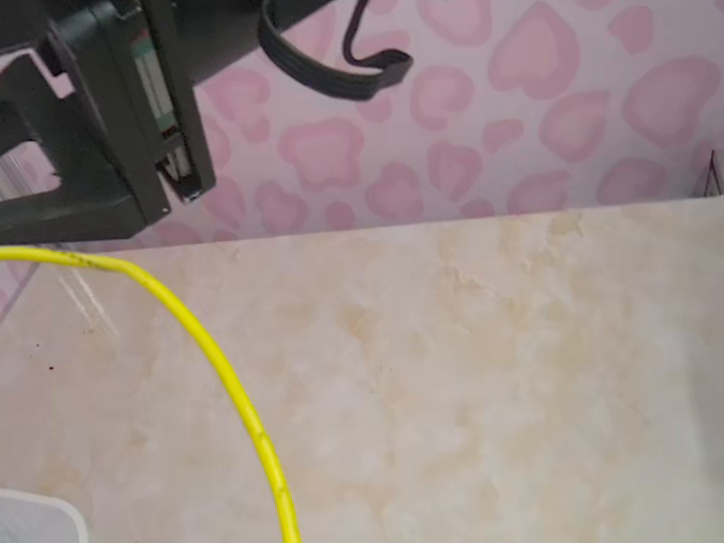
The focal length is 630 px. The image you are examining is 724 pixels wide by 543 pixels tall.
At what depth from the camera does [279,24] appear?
187 millimetres

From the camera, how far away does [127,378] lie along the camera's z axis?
557 millimetres

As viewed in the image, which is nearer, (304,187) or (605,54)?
(605,54)

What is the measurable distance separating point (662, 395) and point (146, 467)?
384mm

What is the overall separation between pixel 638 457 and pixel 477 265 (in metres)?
0.212

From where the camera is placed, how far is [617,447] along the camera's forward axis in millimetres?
408

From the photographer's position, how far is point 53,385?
575 mm

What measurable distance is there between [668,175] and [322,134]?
0.326 meters

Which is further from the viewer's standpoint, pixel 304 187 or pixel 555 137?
pixel 304 187

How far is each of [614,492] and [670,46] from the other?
35.1 centimetres

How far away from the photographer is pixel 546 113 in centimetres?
60.8

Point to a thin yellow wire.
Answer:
(214, 349)

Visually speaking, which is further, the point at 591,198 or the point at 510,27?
the point at 591,198

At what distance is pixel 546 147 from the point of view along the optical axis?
24.64 inches

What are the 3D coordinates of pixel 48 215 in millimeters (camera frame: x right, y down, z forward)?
(-91, -14, 180)

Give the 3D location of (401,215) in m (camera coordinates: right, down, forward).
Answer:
(0.039, -0.049, 0.695)

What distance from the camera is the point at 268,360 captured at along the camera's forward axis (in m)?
0.534

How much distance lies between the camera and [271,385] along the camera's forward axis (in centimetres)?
51.3
